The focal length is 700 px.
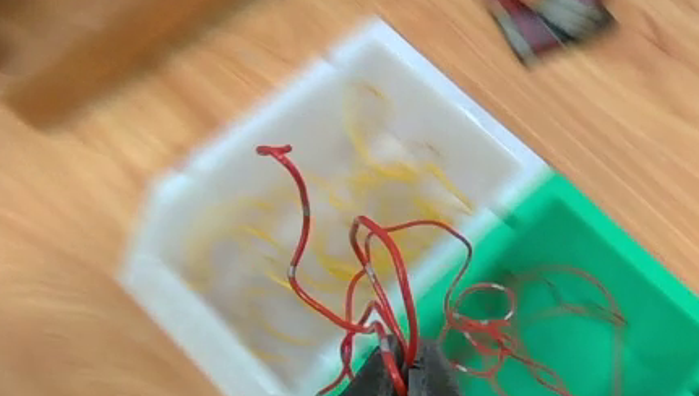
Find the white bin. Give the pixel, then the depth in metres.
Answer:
[154, 260], 0.349 metres

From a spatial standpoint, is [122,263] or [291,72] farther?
[291,72]

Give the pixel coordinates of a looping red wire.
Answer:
(385, 260)

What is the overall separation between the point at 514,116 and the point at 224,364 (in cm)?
22.8

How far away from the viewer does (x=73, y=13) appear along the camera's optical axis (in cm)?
45.7

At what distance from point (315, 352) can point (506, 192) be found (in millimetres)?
133

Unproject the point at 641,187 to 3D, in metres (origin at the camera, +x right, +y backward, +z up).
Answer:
(0.177, -0.407, 0.007)

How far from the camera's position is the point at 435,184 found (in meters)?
0.40

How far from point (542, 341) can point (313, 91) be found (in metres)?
0.18

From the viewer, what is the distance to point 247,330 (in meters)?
0.38

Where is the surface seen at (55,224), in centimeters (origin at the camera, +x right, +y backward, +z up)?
(-16.1, -41.0, -1.6)

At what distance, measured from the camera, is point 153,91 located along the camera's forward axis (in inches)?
17.53

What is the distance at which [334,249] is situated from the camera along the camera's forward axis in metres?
0.39

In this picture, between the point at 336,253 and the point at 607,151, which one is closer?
the point at 336,253

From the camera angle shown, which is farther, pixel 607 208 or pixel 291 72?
pixel 291 72

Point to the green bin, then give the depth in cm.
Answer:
[675,325], 30.7 cm

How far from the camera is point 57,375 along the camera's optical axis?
14.72 inches

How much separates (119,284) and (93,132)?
97 mm

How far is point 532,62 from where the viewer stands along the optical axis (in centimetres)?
44.5

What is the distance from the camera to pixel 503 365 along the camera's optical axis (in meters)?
0.36
